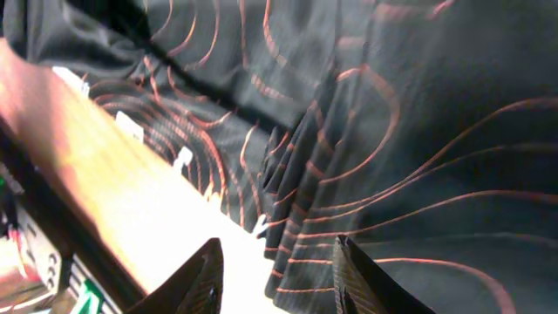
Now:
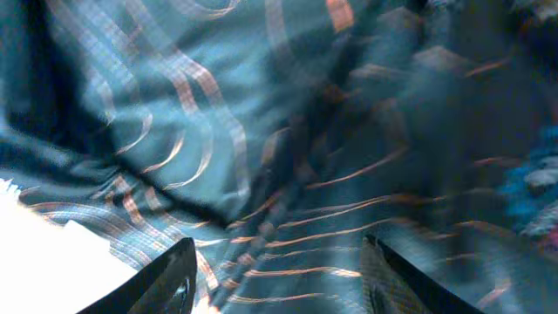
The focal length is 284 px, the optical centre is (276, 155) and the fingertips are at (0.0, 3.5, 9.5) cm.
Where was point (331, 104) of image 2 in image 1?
out of view
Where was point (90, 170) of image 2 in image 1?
[125, 52]
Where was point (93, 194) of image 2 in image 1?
[128, 74]
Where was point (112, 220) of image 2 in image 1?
[145, 107]
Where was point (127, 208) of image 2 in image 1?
[152, 88]
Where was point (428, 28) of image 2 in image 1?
out of view
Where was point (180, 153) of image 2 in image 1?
[194, 32]
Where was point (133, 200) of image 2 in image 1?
[155, 80]
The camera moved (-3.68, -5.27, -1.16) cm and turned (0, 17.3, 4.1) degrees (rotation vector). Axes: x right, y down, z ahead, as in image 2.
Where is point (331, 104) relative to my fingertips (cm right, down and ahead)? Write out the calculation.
Match in image 1: out of view, so can't triangulate
Estimated depth ≈ 10.5 cm
Right of the camera = (x - centre x) * depth / focal length = (331 - 276) * 10.5 / 284 = 2.0 cm
Down from the camera = (y - centre y) * depth / focal length = (104 - 155) * 10.5 / 284 = -1.9 cm
Offset = (right, down, depth) - fingertips = (2.0, -1.9, 10.5) - (0.0, 3.5, 9.5) = (2.0, -5.4, 1.0) cm
Between the fingers? no
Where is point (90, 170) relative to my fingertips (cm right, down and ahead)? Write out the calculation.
Match in image 1: (125, 52)
Lens distortion: small
Without the rotation = (125, 52) rotated by (0, -17.3, -4.1) degrees = (-21, 43)
Shift in y = 43 - 170 = -127 px
Pixels from centre = 43 - 155 = -112 px
Depth = (focal length * move down - pixels from centre * move ahead) / shift = (284 * (-5.27) - (-112) * (-1.16)) / (-127) = (-1496.68 - 129.92) / (-127) = -1626.6 / (-127) = 12.8 cm
Right of the camera = (x - centre x) * depth / focal length = (90 - 276) * 12.8 / 284 = -8.4 cm
Down from the camera = (y - centre y) * depth / focal length = (170 - 155) * 12.8 / 284 = 0.7 cm
Offset = (right, down, depth) - fingertips = (-8.4, 0.7, 12.8) - (0.0, 3.5, 9.5) = (-8.4, -2.8, 3.3) cm
Between the fingers? no
